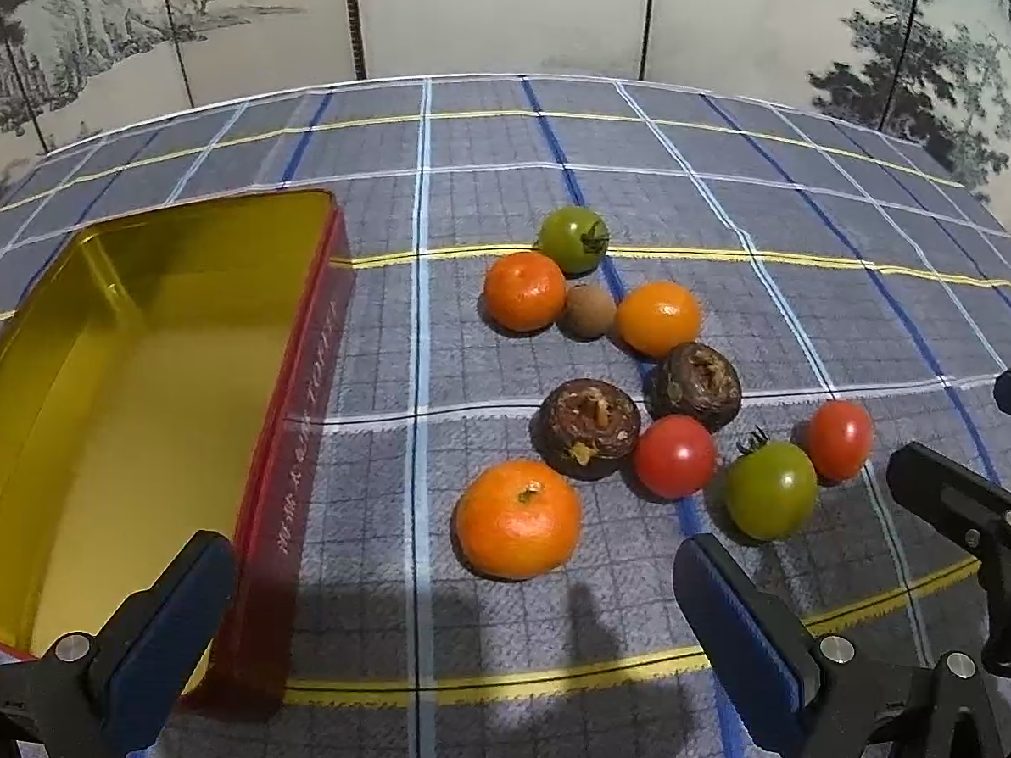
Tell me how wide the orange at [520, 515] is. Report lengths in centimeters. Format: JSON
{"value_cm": 4.0}
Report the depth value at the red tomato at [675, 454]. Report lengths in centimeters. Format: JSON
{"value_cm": 17.1}
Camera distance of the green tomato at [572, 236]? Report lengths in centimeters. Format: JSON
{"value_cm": 25.0}
